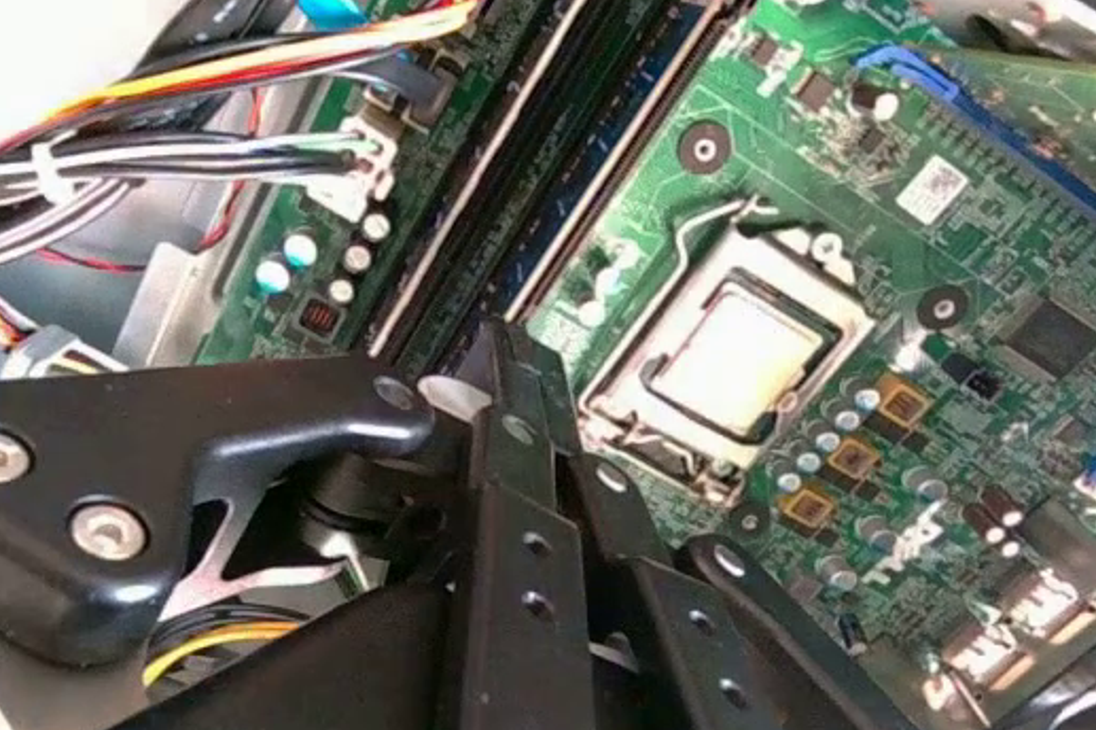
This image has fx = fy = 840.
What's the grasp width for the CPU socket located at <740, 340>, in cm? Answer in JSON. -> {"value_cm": 6.6}
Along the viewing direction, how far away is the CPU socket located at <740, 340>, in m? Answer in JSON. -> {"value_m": 0.208}
